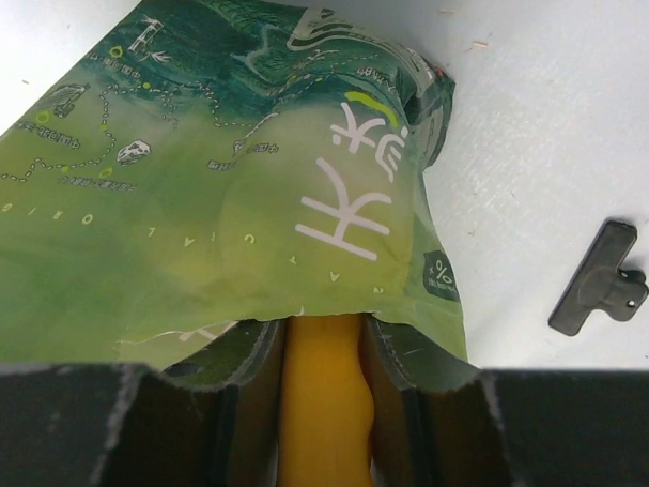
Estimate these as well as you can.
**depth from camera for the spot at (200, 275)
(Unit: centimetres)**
The depth is 13.5 cm.

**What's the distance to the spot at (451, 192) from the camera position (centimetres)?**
The camera is 30.5 cm from the spot at (451, 192).

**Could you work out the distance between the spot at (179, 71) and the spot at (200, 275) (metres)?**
roughly 0.111 m

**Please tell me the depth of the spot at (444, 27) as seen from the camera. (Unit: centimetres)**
Looks like 25.3 cm.

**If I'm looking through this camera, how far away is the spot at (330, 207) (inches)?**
Roughly 4.9 in from the viewpoint.

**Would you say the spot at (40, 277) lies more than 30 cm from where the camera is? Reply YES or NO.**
NO

